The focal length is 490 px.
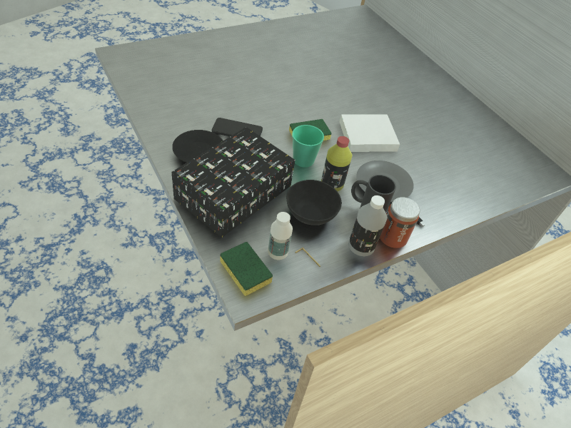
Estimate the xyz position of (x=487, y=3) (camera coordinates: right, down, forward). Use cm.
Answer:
(64.3, -67.0, 156.9)

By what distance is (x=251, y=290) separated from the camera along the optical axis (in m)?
1.093

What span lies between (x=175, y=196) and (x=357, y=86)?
78.4 centimetres

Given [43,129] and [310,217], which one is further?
[43,129]

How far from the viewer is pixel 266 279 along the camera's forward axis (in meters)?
1.098

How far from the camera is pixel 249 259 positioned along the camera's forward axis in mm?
1127

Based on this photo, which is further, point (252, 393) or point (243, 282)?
point (252, 393)

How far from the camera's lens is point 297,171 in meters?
1.377

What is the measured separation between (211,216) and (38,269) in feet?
4.152

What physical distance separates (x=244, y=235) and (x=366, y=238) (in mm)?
294

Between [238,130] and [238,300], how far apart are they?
57.2cm

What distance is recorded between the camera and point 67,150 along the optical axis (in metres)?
2.548

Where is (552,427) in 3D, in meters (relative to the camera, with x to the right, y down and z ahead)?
(1.004, 0.805, 1.861)

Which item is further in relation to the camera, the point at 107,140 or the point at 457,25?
the point at 107,140

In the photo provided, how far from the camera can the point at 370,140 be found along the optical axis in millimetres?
1455

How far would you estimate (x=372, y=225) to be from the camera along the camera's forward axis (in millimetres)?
1118

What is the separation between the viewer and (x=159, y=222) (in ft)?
7.565
